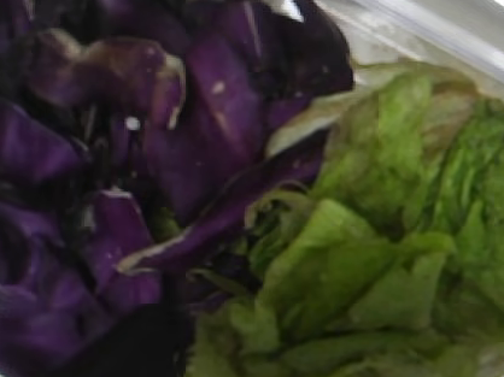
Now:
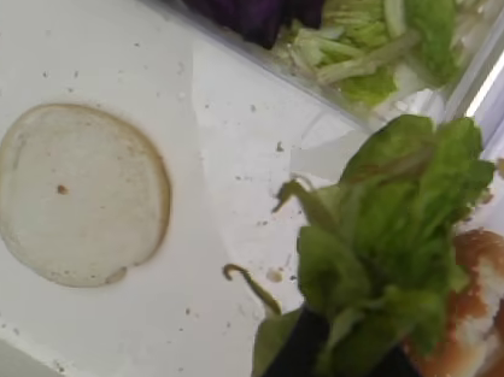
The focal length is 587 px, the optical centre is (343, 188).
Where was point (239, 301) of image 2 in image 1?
out of view
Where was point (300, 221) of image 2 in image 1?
out of view
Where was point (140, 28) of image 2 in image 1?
out of view
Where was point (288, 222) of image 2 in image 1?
out of view
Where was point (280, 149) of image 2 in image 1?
out of view
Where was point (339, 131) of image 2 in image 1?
out of view
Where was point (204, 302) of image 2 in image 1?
out of view
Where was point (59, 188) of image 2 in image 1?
out of view
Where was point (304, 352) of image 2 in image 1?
on the gripper
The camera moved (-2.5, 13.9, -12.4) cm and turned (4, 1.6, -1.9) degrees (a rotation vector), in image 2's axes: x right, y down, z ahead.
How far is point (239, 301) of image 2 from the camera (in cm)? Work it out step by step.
In image 1: out of view, so can't triangulate
Estimated depth ≈ 31.9 cm
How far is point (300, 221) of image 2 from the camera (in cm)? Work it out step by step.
In image 1: out of view, so can't triangulate
Estimated depth ≈ 31.0 cm
